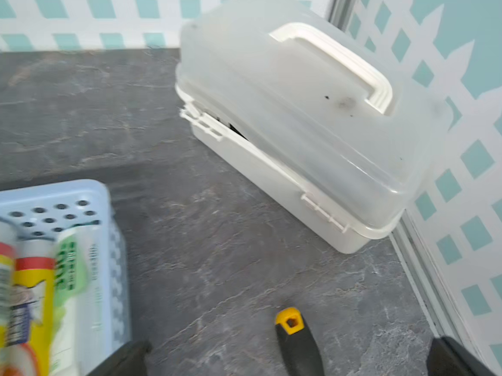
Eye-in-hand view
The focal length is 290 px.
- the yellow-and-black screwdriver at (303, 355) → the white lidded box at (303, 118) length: 18.8 centimetres
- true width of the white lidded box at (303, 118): 25.4 centimetres
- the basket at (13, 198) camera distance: 21.9 centimetres
